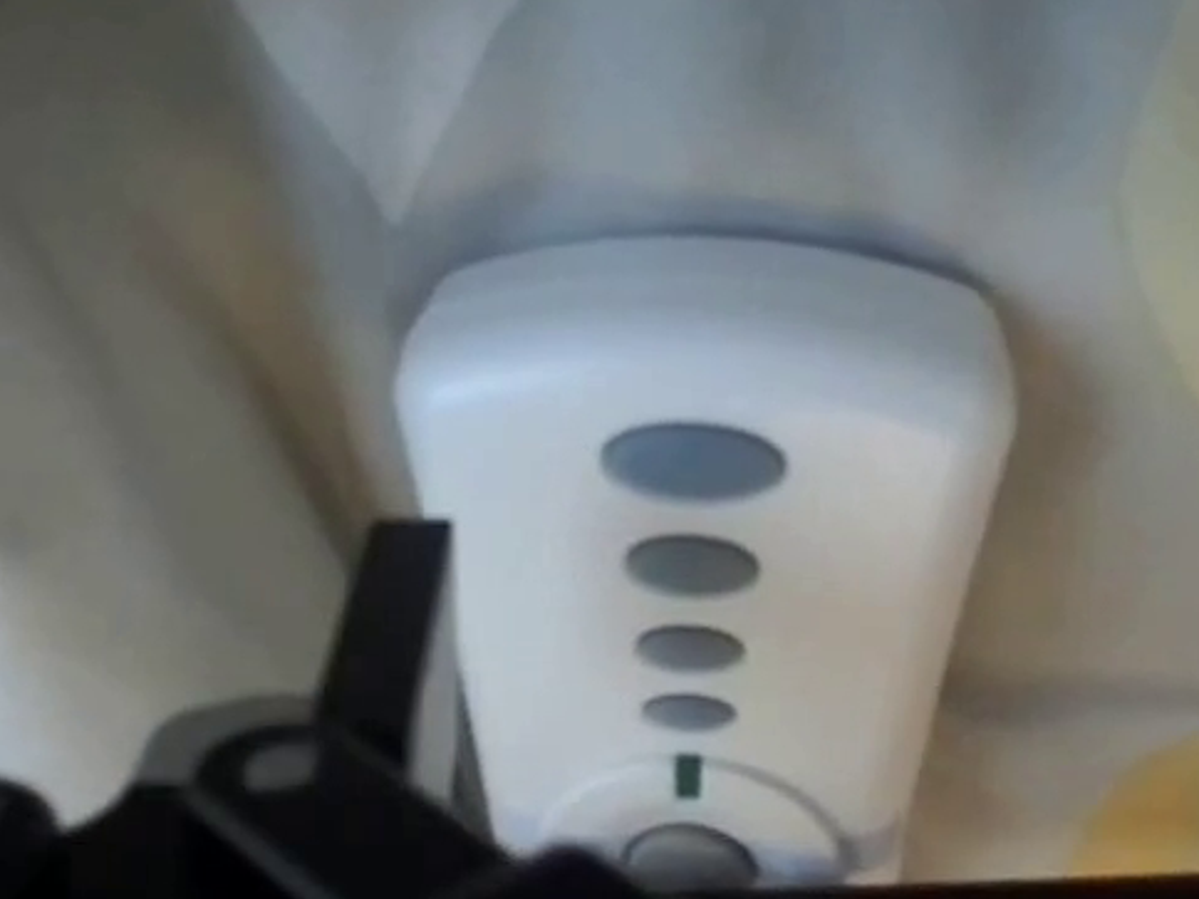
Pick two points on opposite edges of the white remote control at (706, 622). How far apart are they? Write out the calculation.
Real size ~ 7.1 cm
Endpoints: (706, 238), (706, 885)
Size in the image = 885 - 238 = 647 px
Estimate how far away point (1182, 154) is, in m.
0.17
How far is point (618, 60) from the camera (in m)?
0.17
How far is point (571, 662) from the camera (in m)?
0.19
